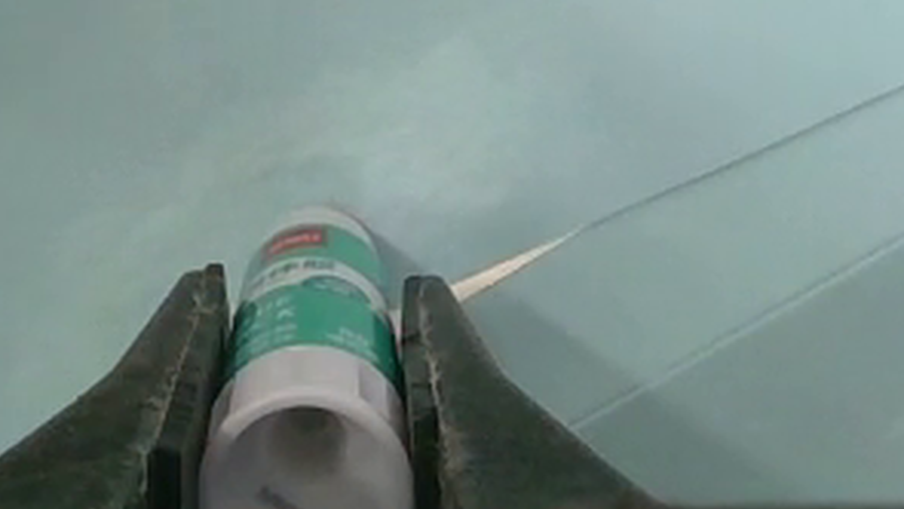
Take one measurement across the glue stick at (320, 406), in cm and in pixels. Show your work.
Real span ≈ 1.7 cm
Edges: (216, 406), (399, 406)
Span in the image = 399 - 216 = 183 px
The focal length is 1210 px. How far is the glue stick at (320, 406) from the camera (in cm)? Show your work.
Depth = focal length · real span / span in the image = 1210 · 1.7 / 183 = 11.2 cm
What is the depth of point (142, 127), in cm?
18.0
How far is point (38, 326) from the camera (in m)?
0.184
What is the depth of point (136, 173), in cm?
18.0
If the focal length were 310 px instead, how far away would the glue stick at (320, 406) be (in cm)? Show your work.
Depth = focal length · real span / span in the image = 310 · 1.7 / 183 = 2.9 cm
